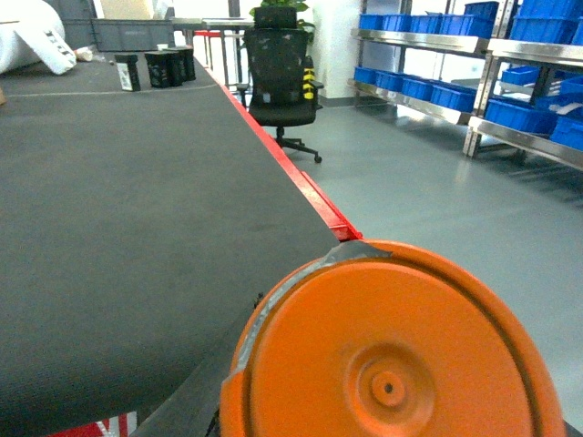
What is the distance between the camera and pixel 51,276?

45.3 cm.

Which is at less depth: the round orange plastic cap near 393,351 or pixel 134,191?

The round orange plastic cap near 393,351.

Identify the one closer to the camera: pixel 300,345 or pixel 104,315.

Pixel 300,345.

